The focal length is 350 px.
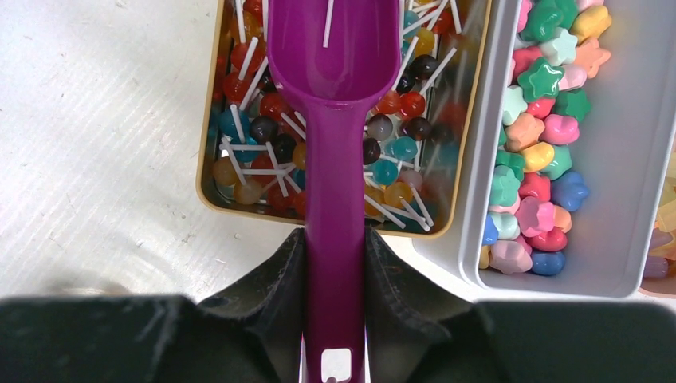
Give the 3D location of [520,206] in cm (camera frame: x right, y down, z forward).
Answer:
(10.9, 0.7, 20.5)

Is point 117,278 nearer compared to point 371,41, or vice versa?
point 371,41

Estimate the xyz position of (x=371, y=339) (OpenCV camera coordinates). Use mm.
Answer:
(10, 44, 104)

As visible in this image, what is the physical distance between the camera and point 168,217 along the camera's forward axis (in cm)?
18.1

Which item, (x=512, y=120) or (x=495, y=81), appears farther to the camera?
(x=512, y=120)

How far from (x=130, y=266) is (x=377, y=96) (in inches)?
6.00

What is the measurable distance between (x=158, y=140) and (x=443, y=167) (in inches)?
5.84

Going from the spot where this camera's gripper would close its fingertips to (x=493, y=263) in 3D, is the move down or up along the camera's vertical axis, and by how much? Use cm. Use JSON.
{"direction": "down", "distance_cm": 2.2}

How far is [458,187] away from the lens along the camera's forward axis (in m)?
0.166

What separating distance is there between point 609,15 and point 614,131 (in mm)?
74

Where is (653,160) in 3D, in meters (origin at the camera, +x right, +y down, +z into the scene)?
(0.160, -0.017, 0.174)

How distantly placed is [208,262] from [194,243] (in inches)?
0.50

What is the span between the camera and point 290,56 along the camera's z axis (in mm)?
141

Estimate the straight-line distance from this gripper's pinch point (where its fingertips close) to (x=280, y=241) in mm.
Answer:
55

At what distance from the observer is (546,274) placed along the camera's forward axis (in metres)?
0.209

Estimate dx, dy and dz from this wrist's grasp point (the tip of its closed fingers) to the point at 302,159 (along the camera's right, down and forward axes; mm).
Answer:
(-17, -35, 21)

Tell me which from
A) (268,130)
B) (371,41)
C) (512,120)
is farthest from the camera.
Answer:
(512,120)

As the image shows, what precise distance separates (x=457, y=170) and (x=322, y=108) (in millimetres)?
74

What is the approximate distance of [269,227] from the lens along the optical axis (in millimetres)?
193

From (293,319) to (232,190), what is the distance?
0.097m

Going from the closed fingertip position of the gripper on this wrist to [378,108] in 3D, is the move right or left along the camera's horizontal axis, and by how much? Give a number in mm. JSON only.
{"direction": "right", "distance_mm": 23}

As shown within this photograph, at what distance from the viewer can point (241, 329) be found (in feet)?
0.145

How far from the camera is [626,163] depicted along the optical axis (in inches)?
7.32

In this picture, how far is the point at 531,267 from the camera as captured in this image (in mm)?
211

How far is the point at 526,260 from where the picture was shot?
0.193 metres

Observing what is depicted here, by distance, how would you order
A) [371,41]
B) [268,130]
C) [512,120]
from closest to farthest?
1. [371,41]
2. [268,130]
3. [512,120]
